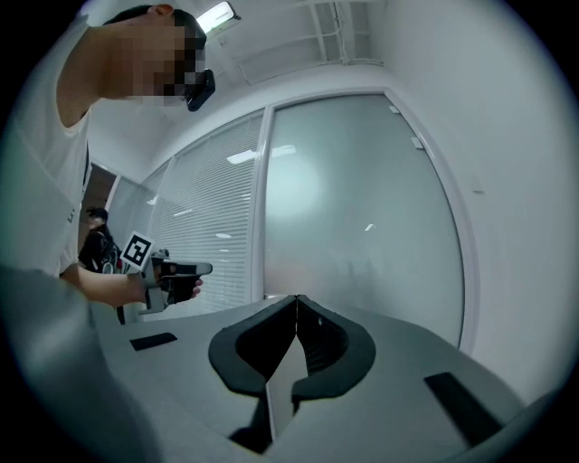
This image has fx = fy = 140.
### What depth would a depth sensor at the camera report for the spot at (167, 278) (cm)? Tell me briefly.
The spot at (167, 278) lies at roughly 23.5 cm from the camera.

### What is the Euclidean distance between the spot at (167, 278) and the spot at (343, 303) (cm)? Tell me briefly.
The distance from the spot at (167, 278) to the spot at (343, 303) is 54.1 cm.

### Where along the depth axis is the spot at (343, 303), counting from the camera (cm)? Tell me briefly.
From the lens, the spot at (343, 303) is about 44.7 cm away.

